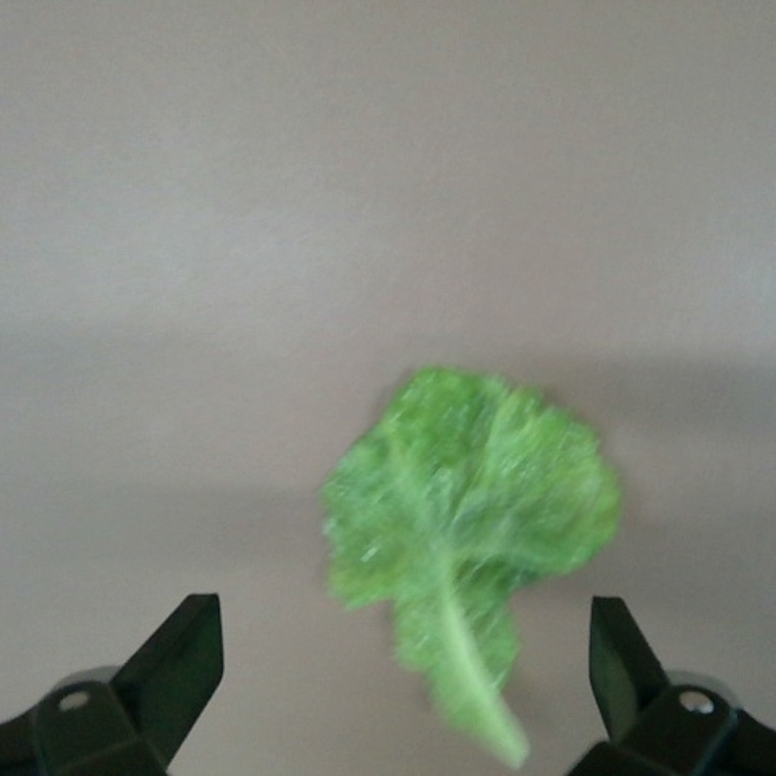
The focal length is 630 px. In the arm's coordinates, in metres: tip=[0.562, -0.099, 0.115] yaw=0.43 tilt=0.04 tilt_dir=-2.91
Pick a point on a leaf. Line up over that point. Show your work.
Leaf: pixel (477, 493)
Where the gripper would land: (431, 515)
Gap right in the image ≈ 0.020 m
Gap up in the image ≈ 0.010 m
Image right, in the arm's axes = (cos(yaw), sin(yaw)) = (cos(0.43), sin(0.43)) = (0.909, 0.417)
Image up, in the arm's axes = (-sin(yaw), cos(yaw)) = (-0.417, 0.909)
Move = gap right × image right + gap up × image up = 0.020 × (0.909, 0.417) + 0.010 × (-0.417, 0.909) = (0.014, 0.017) m
Goal = tip + move = (0.562, -0.099) + (0.014, 0.017) = (0.576, -0.082) m
Length of the move = √(0.014² + 0.017²) = 0.022 m
Lined up already (within 0.02 m)? 0.022 ≥ 0.02, so no
